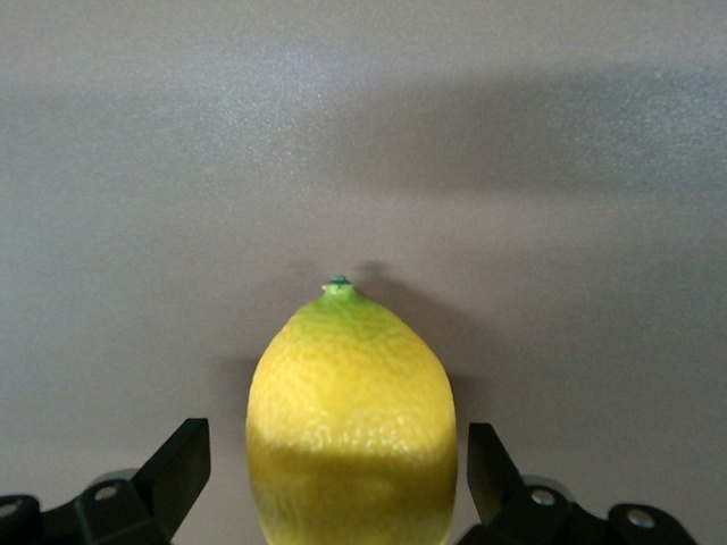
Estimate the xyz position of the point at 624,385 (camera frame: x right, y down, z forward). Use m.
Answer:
(0.087, 0.037, 0.148)

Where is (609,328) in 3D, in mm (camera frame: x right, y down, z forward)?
(79, 17, 143)

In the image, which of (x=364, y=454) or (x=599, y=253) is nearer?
(x=364, y=454)

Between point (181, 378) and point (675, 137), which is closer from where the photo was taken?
point (675, 137)

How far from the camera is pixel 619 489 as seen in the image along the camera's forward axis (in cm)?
16.2

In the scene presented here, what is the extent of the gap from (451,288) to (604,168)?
57 mm

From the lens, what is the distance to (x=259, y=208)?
0.473ft

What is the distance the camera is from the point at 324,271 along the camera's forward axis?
0.148 meters

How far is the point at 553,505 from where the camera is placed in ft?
0.329

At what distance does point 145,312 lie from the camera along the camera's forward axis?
16.2cm

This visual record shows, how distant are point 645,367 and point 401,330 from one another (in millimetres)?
87

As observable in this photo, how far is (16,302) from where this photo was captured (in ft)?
0.552

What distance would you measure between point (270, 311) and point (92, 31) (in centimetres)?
10.3

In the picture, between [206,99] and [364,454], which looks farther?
[206,99]

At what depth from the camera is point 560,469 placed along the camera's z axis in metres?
0.162

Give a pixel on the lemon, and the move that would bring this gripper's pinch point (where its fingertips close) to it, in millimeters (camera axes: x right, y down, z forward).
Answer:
[350, 421], offset (6, -28, -60)

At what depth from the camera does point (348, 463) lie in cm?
10.3

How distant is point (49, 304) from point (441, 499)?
0.158 m
